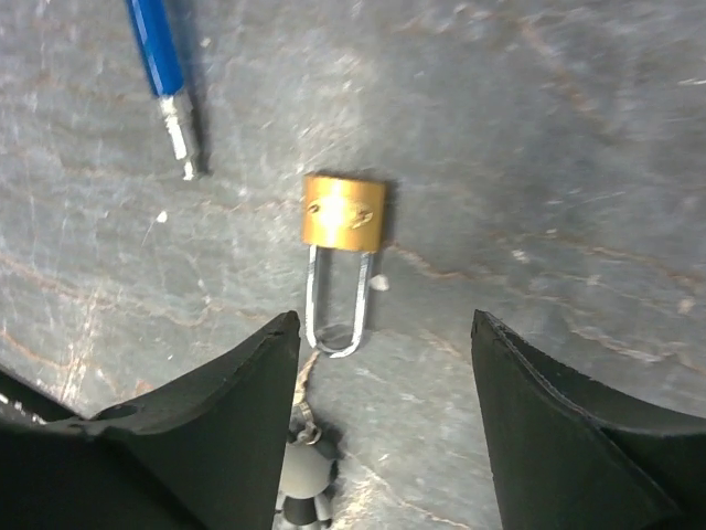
Prompt: Of pixel [378, 130] and pixel [182, 350], which sits deeper in the scene?
Response: Pixel [182, 350].

Prompt: What is the range offset of pixel [47, 419] behind pixel [331, 278] in meters?
Response: Roughly 0.069 metres.

Prompt: How much greater is the camera distance to pixel [183, 48] than to pixel [676, 144] in meters?
Response: Roughly 0.040 metres.

Prompt: 0.5 metres — is pixel [360, 488] closer than that to the camera? Write 1 for yes and 0 for no.
Response: 1

Prompt: What's the straight distance from pixel [47, 419] over to pixel [182, 350] in meters?
Response: Roughly 0.101 metres.

Prompt: Can you measure pixel [183, 48] to pixel [331, 278] in meters?
Response: Roughly 0.105 metres.

